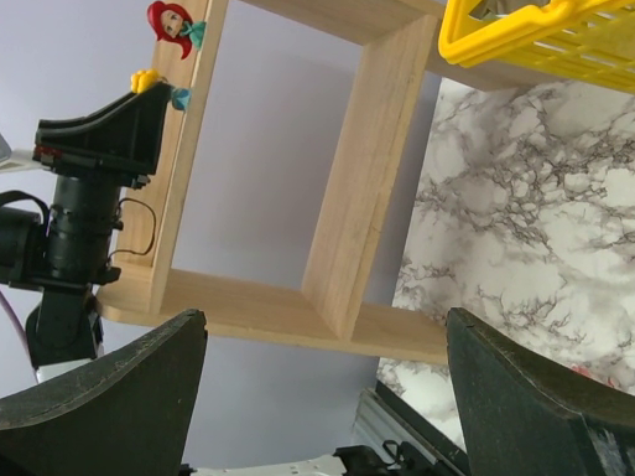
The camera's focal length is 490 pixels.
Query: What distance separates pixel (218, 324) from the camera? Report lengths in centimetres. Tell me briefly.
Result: 51.9 centimeters.
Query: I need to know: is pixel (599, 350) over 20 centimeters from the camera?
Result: Yes
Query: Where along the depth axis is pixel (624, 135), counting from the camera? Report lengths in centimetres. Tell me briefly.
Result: Looks like 49.8 centimeters.
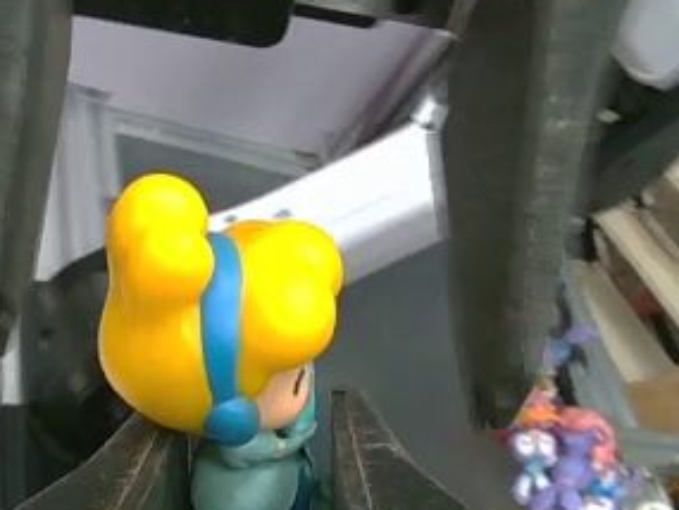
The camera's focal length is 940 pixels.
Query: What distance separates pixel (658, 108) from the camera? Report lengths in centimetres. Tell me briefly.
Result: 46.7 centimeters.
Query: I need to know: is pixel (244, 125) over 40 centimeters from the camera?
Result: Yes
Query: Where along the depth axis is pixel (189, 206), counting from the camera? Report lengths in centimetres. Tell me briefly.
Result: Looks like 10.9 centimeters.
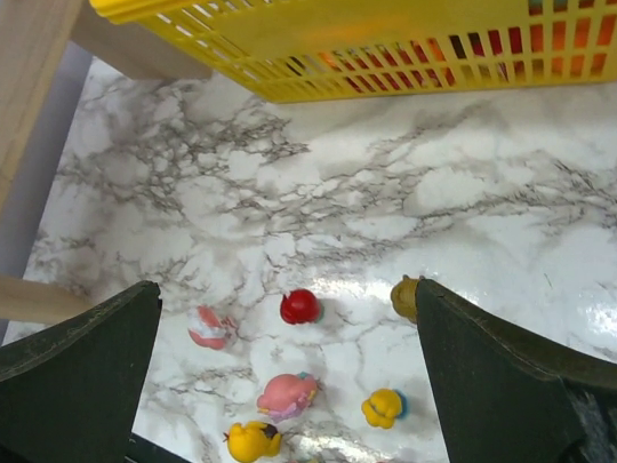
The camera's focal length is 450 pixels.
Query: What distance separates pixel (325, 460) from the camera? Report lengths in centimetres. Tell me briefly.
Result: 42.8 centimeters.
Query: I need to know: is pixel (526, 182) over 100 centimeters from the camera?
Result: No
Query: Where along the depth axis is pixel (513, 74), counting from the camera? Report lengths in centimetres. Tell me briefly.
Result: Looks like 39.5 centimeters.
